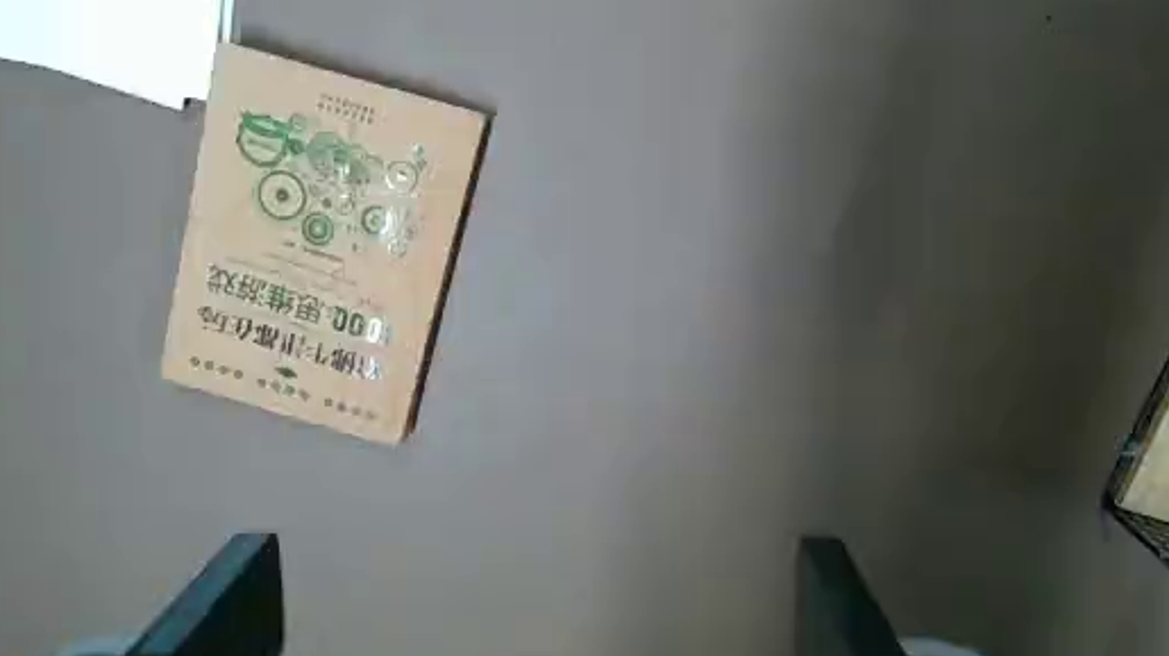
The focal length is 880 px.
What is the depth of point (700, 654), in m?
0.634
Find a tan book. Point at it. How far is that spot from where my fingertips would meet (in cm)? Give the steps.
Where the fingertips would meet: at (545, 550), depth ≈ 15.6 cm
Tan book: at (332, 178), depth ≈ 55.3 cm
Forward = object depth − fingertip depth = 55.3 − 15.6 = 39.7 cm
Right of the fingertips ≈ -15.5 cm
Down from the fingertips ≈ -10.5 cm
Total distance = √(forward² + right² + down²) = √(39.7² + (-15.5)² + (-10.5)²) = 43.9 cm
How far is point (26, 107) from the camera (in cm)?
57.0
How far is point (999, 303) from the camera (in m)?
0.569
